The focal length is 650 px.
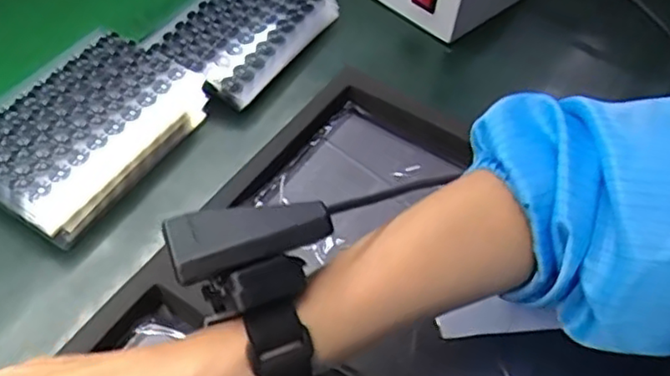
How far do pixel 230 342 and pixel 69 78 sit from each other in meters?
0.267

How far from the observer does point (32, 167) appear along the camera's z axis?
39.7 centimetres

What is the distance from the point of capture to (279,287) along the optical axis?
270 millimetres

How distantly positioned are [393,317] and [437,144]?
0.198 m

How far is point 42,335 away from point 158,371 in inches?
5.85

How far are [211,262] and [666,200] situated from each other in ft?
0.605

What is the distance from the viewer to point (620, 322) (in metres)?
0.286

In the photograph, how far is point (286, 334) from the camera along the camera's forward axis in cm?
27.2

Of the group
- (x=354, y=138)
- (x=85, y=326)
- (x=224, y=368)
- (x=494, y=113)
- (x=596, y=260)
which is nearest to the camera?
(x=224, y=368)

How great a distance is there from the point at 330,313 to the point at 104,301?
0.558 feet

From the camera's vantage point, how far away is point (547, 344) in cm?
38.2

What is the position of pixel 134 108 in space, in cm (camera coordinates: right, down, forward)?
(-13.8, -5.5, 43.8)

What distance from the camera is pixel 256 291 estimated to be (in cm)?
26.4

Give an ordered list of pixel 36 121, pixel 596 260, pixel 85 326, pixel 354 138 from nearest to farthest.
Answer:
pixel 596 260, pixel 85 326, pixel 36 121, pixel 354 138

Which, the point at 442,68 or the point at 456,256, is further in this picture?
the point at 442,68

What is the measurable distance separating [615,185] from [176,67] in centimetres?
31.0

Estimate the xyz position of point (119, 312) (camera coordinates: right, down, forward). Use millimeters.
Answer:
(-127, 73, 375)

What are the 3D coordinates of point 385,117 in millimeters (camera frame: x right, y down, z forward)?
(37, -52, 480)

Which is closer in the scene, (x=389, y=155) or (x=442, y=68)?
(x=389, y=155)

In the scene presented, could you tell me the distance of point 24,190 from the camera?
15.28 inches

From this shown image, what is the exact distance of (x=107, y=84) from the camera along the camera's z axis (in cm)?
44.6

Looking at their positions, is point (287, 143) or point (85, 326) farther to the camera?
point (287, 143)

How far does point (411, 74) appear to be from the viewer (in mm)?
554
